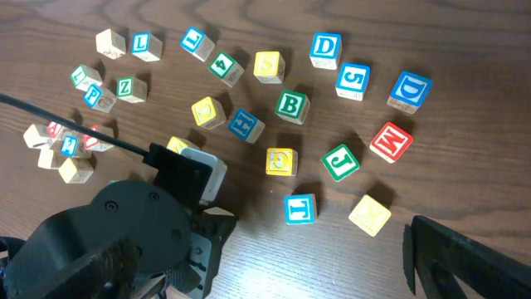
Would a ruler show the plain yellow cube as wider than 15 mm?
Yes.
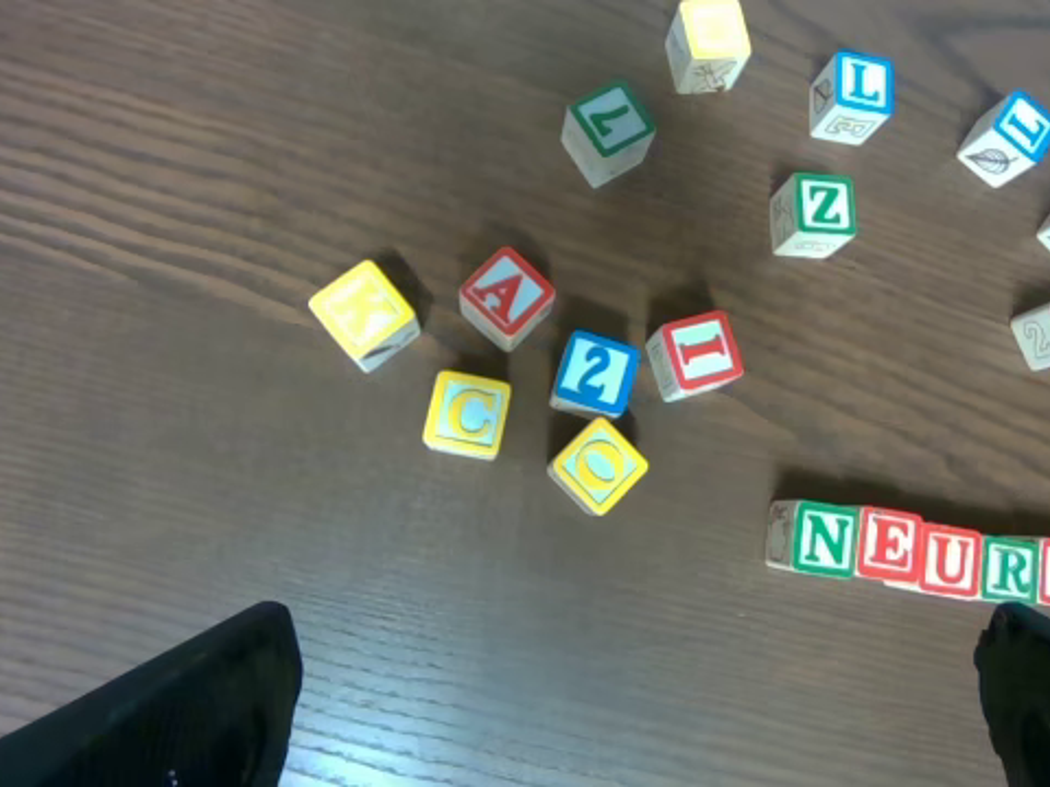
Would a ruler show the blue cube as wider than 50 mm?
No.
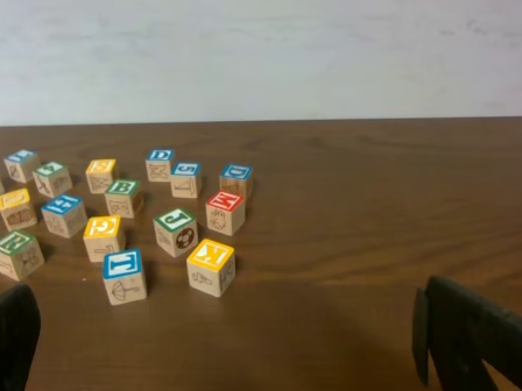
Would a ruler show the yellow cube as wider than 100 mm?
No.
